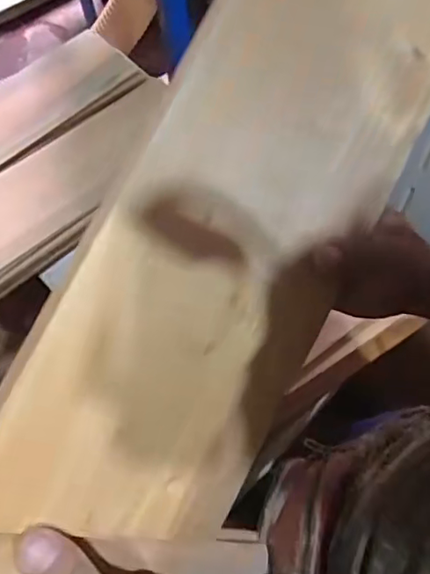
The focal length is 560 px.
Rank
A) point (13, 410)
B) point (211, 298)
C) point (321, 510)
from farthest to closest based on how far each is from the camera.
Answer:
1. point (321, 510)
2. point (211, 298)
3. point (13, 410)

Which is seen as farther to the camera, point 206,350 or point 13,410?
point 206,350

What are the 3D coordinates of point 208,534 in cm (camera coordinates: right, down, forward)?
(-0.4, 15.0, 37.3)

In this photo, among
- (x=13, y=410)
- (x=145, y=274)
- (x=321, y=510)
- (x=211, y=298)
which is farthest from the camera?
(x=321, y=510)

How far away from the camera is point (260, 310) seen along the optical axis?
1.081 ft

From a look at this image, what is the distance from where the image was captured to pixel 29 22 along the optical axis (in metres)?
2.065

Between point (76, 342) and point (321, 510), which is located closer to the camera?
point (76, 342)

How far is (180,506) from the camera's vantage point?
342 millimetres

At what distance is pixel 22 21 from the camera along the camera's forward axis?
6.759ft

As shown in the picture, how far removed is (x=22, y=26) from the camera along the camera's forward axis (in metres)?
2.060

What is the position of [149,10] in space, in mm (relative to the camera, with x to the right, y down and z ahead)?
(-156, -665, 1280)

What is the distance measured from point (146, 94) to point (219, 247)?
891mm

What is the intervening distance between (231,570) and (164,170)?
0.303 meters

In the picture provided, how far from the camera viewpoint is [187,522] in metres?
0.352

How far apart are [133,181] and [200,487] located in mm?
193

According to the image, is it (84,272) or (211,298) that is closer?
(84,272)

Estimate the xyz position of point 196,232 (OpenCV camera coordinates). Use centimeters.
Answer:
(-0.9, -3.0, 28.3)

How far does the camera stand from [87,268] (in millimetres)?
256

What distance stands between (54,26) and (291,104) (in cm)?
211.2

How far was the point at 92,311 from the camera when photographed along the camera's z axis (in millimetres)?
267

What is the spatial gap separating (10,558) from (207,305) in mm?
148

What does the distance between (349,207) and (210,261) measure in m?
0.098

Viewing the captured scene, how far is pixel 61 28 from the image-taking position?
210.9 cm
